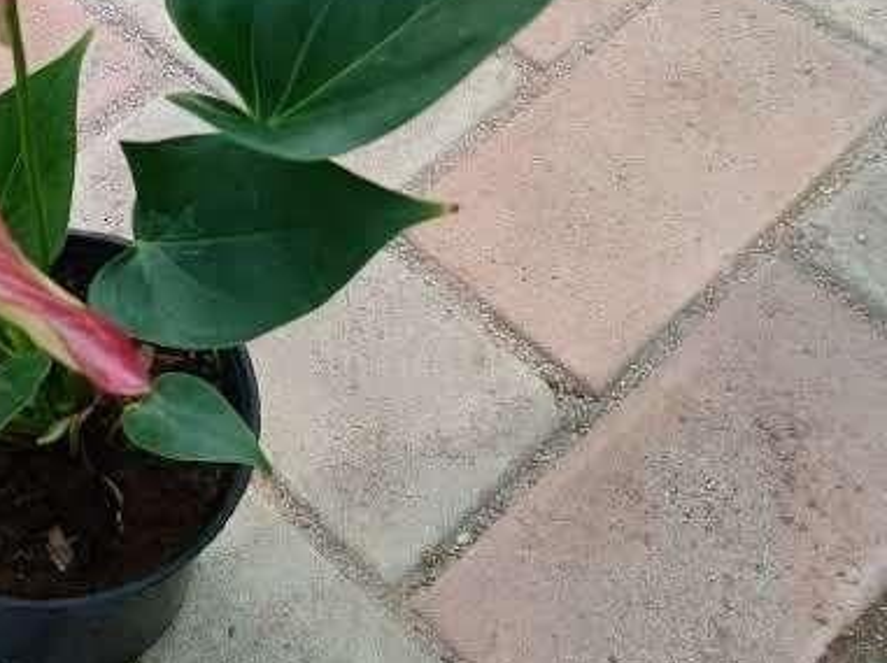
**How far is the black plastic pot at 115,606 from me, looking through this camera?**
90.5 centimeters

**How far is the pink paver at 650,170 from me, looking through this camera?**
115.1 centimeters

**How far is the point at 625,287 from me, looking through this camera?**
111.3 centimeters

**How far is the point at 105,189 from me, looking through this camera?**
115.2 centimeters

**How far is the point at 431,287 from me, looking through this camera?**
111.6 centimeters

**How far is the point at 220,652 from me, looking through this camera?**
101.5 centimeters

